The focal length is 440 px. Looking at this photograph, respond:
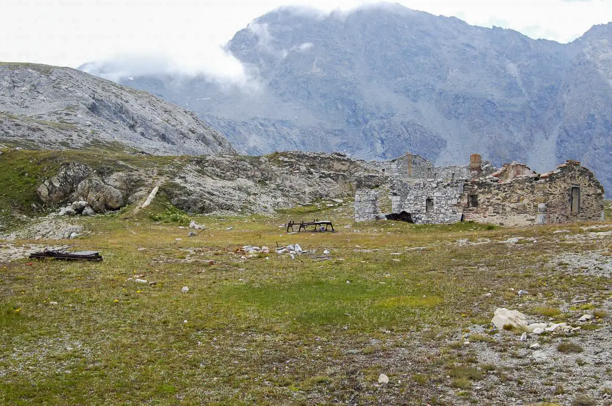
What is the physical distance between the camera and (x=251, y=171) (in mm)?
67493

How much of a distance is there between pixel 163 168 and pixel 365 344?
51.4 metres

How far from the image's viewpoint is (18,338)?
42.6ft

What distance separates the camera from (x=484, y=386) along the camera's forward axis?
9.47m

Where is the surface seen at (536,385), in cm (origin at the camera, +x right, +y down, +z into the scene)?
(487, 385, 925)

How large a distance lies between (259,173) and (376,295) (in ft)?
169

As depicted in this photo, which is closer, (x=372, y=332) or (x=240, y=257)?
(x=372, y=332)

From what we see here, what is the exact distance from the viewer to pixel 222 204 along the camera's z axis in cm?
5478

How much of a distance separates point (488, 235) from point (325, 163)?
1918 inches

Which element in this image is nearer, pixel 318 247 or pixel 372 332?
pixel 372 332

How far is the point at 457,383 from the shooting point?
9660mm

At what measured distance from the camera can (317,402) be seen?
371 inches

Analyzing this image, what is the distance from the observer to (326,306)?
16659 mm

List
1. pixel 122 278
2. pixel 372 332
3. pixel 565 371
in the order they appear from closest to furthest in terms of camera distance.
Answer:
1. pixel 565 371
2. pixel 372 332
3. pixel 122 278

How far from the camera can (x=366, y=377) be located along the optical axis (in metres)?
10.5

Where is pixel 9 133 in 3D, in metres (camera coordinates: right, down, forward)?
(-52.43, -12.31, 77.21)

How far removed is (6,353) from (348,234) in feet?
92.1

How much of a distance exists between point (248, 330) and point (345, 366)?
14.3 ft

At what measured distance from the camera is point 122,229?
3893 cm

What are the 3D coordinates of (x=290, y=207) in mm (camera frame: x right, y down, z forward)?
(-2093, 665, 59343)

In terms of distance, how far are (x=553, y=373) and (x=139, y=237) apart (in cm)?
3170

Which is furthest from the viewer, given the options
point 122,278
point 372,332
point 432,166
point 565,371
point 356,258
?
point 432,166

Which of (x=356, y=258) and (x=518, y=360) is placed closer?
(x=518, y=360)
